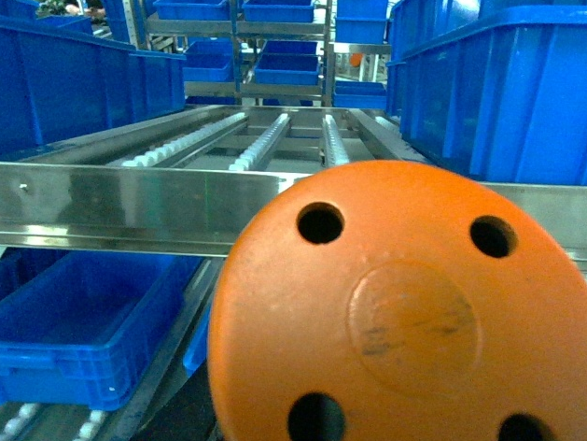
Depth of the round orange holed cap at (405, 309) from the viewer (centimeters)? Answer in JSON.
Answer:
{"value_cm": 6.7}
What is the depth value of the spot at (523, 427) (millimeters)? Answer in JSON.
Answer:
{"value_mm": 63}
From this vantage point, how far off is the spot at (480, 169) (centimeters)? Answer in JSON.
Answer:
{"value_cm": 40.8}
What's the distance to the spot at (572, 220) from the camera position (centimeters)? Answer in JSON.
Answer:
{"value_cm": 37.8}
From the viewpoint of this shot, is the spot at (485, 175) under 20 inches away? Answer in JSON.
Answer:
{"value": true}
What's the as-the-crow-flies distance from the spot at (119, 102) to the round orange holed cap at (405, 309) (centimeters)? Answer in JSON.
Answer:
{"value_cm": 85.2}
